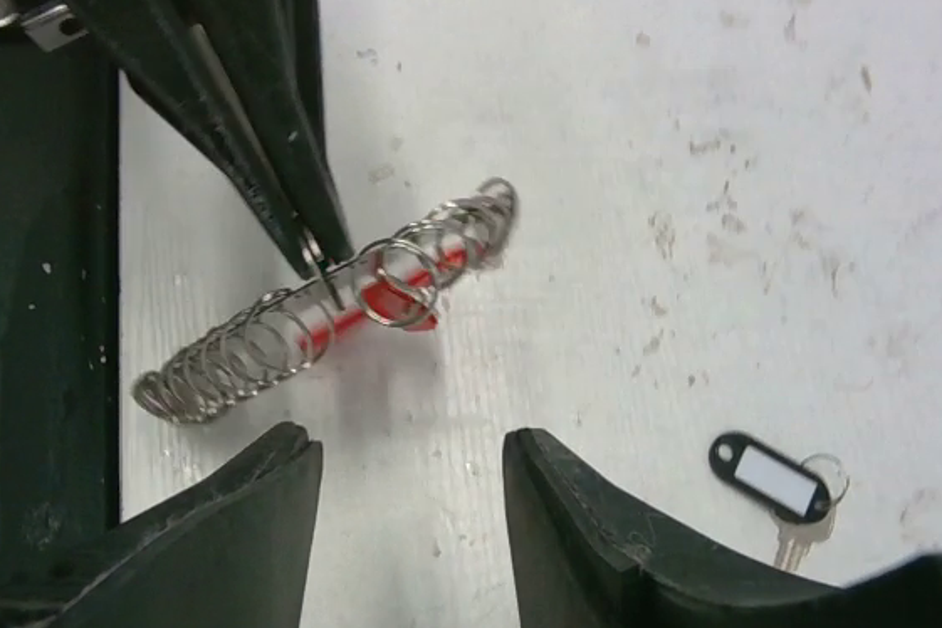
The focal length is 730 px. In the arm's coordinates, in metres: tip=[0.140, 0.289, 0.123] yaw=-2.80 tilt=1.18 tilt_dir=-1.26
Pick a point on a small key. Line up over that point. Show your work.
Small key: pixel (801, 536)
Spot straight below the gripper: (394, 507)
Offset right in the image ≈ 0.156 m
Offset up in the image ≈ -0.011 m
Image right, in the arm's axes = (cos(yaw), sin(yaw)) = (cos(-2.80), sin(-2.80)) = (-0.942, -0.335)
Image up, in the arm's axes = (-sin(yaw), cos(yaw)) = (0.335, -0.942)
Move = offset right * image right + offset up * image up = 0.156 * (-0.942, -0.335) + (-0.011) * (0.335, -0.942) = (-0.151, -0.042) m
Goal = tip + move = (0.140, 0.289) + (-0.151, -0.042) = (-0.011, 0.247) m
Distance to move = sqrt((-0.151)^2 + (-0.042)^2) = 0.157 m
Already lined up (within 0.02 m)? 0.157 >= 0.02, so no
